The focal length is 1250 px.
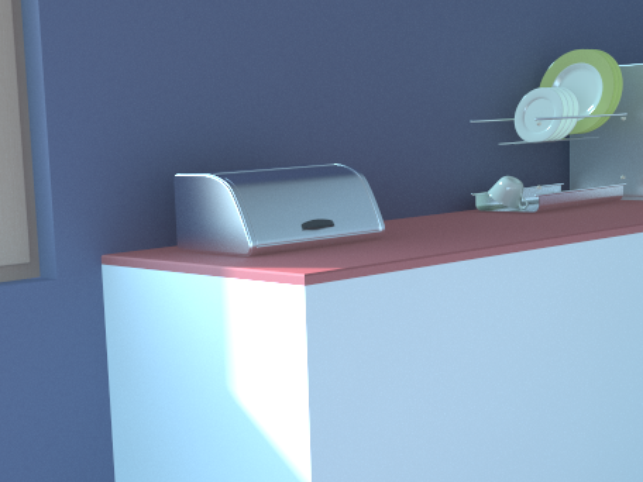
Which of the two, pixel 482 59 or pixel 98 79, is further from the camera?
pixel 482 59

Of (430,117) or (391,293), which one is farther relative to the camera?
(430,117)

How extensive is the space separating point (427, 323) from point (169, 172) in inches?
26.4

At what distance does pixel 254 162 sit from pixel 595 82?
3.36 ft

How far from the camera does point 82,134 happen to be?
2449 millimetres

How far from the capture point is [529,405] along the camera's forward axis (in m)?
2.49

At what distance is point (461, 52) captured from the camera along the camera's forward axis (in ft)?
10.5

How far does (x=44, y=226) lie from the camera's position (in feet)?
8.00

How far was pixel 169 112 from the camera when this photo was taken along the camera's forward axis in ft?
8.51

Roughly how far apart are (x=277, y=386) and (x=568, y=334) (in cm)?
72

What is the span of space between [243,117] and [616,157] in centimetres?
115

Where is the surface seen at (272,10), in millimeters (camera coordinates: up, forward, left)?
(501, 2775, 108)

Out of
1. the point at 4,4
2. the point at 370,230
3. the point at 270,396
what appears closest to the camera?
the point at 270,396

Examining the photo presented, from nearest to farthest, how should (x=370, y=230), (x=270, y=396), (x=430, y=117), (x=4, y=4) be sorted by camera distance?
(x=270, y=396) → (x=4, y=4) → (x=370, y=230) → (x=430, y=117)

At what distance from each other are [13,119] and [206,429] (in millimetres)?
703

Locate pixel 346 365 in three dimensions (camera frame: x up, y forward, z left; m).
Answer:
(-0.21, 2.13, -0.04)

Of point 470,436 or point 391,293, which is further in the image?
point 470,436

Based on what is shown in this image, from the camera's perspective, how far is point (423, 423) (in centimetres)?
228

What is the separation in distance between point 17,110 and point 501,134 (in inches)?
55.5

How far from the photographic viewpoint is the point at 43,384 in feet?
7.90

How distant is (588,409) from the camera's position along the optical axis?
8.63 ft

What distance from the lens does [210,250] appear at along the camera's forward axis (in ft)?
7.95

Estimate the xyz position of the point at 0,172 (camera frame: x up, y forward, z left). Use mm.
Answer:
(132, 2375, 615)
